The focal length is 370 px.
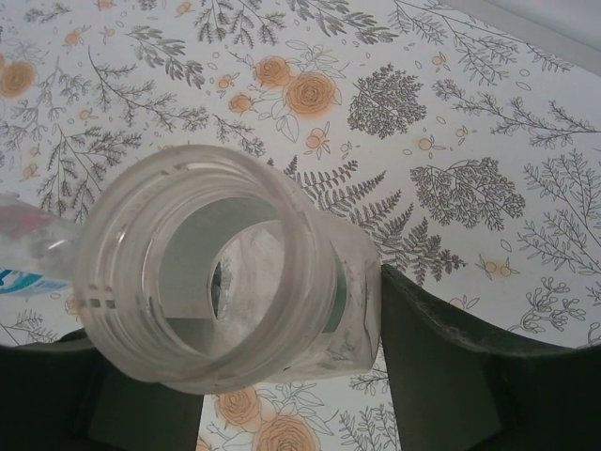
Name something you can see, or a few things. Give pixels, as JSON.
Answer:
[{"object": "uncapped green-labelled bottle", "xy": [324, 283]}]

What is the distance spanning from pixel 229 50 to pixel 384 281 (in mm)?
272

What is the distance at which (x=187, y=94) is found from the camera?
1.031 feet

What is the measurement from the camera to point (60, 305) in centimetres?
27.8

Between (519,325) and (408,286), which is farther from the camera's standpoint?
(519,325)

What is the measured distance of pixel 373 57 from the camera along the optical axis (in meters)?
0.29

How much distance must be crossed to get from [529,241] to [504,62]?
0.14 metres

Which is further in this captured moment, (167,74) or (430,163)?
(167,74)

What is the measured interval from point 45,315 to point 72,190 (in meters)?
0.10

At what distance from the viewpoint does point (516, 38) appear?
0.913 feet

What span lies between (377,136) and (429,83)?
0.194ft

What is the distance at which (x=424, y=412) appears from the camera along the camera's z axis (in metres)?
0.09

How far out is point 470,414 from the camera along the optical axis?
0.07 m

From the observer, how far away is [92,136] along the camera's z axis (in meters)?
0.32

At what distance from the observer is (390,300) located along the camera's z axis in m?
0.12

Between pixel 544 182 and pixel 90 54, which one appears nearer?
pixel 544 182

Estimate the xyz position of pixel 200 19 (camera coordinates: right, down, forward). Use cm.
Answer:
(-9.4, -18.8, 33.7)

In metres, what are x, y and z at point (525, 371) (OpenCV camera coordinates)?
(0.030, 0.020, 0.049)
